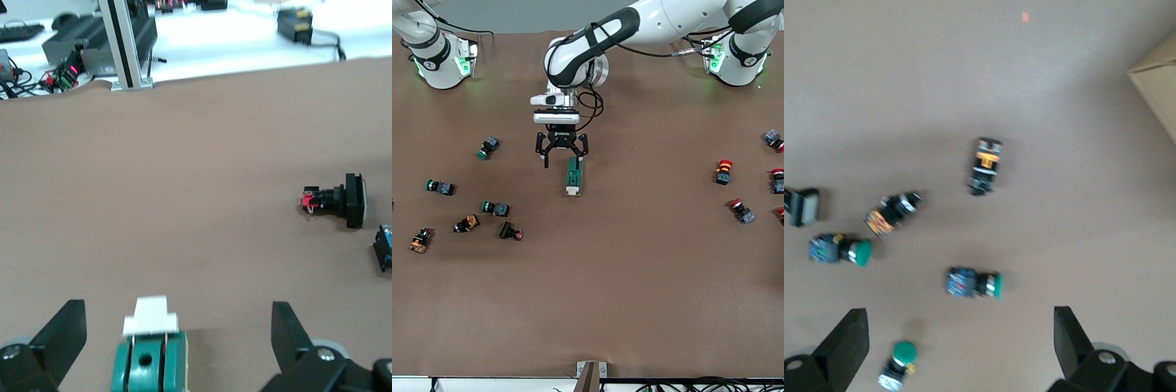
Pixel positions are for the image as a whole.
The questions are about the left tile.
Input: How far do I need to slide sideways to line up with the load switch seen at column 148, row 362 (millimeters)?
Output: 22 millimeters left, roughly.
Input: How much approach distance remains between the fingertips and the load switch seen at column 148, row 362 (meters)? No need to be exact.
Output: 0.04 meters from the fingertips.
